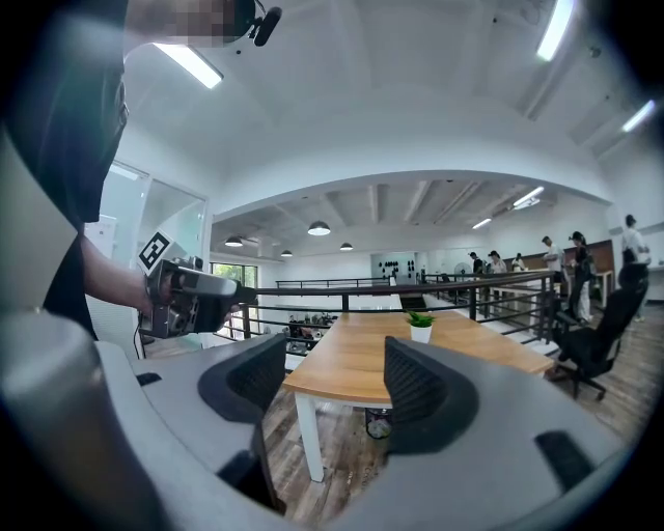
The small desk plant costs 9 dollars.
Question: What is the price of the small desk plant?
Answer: 9 dollars

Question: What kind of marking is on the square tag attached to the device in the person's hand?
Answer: A black and white square code

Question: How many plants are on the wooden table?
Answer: There is one plant on the table.

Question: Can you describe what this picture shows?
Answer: A wide-angle view from a gripper shows a wooden table by a dark railing in a large white room, with a person holding a similar device on the left and several people standing in the background on the right.

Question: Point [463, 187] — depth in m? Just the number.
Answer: 3.63

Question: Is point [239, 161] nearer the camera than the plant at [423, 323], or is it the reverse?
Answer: plant at [423, 323]

